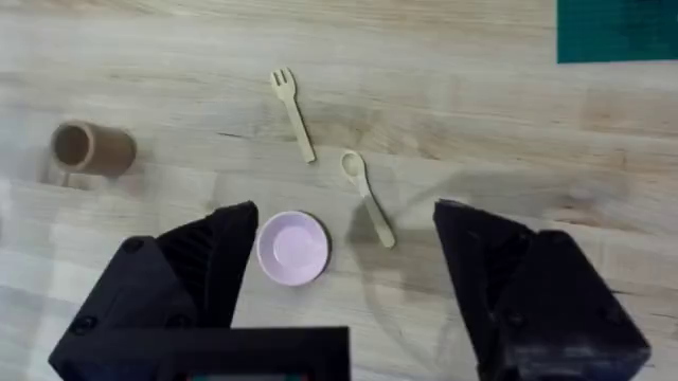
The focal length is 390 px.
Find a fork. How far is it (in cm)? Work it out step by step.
Location: (286, 90)
Edge pixels: (277, 70), (314, 160)
Span in the image = sqrt((314 - 277)**2 + (160 - 70)**2) = 97 px
Real span ~ 11.3 cm
Depth = focal length * real span / span in the image = 390 * 11.3 / 97 = 45.4 cm
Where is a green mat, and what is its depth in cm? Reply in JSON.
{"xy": [617, 30], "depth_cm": 37.5}
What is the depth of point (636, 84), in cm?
37.1
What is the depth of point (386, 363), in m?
0.40
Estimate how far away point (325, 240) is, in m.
0.41
